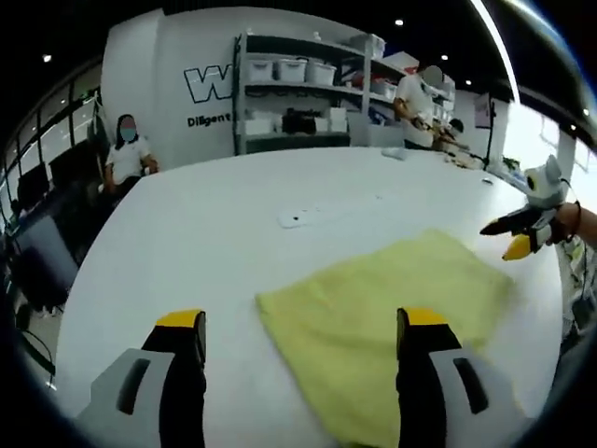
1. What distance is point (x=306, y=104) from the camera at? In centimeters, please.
236.6 centimeters
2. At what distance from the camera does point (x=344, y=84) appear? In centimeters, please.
201.9 centimeters
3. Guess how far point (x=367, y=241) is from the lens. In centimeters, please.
31.0 centimeters
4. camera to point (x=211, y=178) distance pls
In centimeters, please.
55.5 centimeters
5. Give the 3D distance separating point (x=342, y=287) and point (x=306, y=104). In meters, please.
2.743 meters
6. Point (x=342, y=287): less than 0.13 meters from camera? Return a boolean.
false
